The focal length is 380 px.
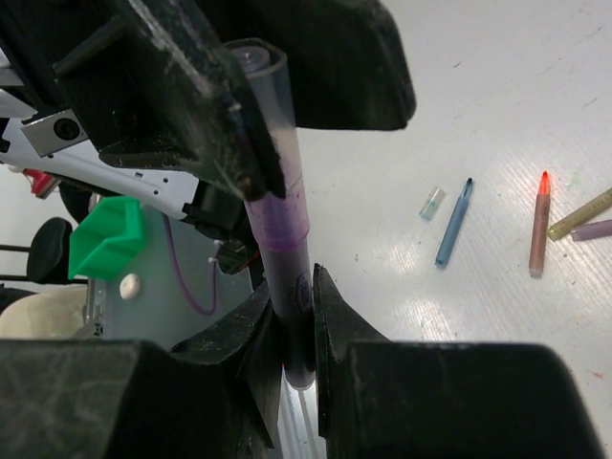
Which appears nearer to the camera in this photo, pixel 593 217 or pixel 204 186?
pixel 593 217

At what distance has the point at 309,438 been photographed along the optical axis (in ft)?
1.441

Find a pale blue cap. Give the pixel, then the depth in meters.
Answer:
[432, 202], 0.444 meters

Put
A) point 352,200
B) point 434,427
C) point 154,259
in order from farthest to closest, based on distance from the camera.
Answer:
point 154,259
point 352,200
point 434,427

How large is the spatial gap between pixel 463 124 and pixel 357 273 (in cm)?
22.4

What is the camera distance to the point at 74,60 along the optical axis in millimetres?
82

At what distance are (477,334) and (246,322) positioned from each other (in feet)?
1.131

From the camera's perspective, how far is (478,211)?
1.344 feet

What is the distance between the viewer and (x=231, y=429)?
0.212ft

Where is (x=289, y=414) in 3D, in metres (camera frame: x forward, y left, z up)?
(0.464, 0.030, -0.232)

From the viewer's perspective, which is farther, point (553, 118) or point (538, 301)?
point (553, 118)

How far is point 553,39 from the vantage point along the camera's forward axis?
422mm

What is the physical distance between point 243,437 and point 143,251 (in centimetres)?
80.3

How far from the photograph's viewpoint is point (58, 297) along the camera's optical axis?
3.961 ft

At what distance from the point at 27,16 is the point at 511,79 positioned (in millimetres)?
477

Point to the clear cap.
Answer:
[271,124]

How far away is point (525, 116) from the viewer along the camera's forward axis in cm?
41.3

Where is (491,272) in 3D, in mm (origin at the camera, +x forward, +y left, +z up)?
(383, -181, -46)

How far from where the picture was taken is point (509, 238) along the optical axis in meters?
0.383
